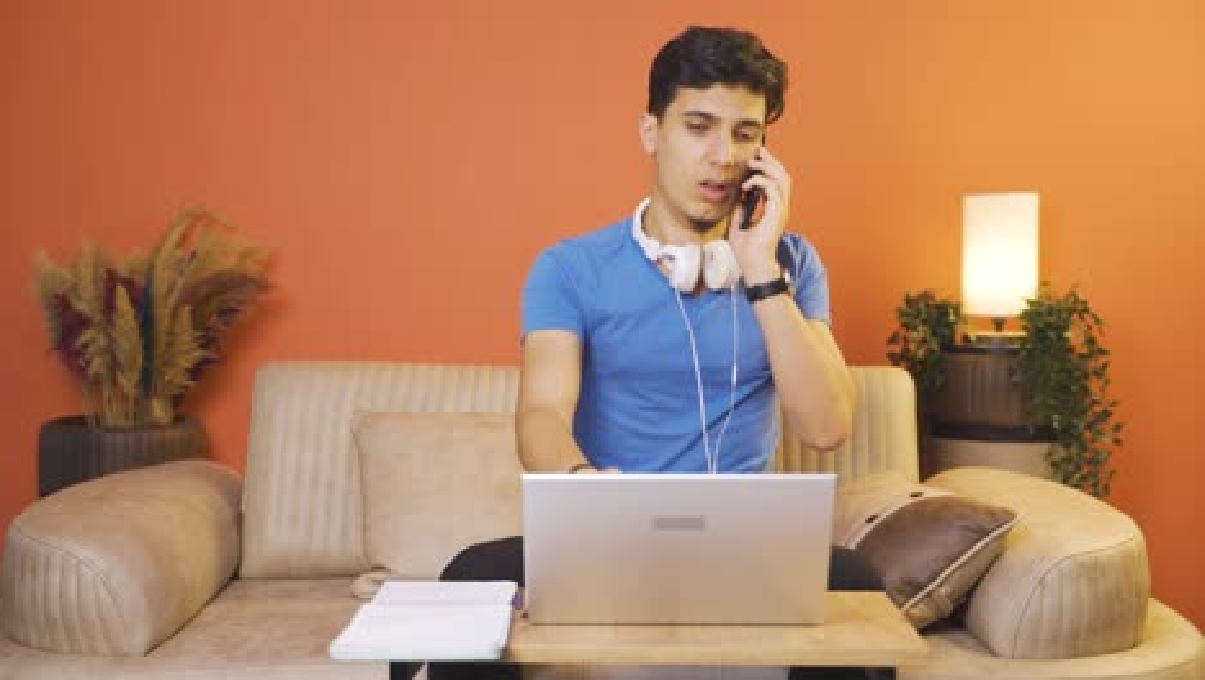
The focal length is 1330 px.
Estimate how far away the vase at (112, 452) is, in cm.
309.4
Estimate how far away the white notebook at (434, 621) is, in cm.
129.9
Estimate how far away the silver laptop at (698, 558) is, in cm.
134.2
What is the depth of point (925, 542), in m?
2.312
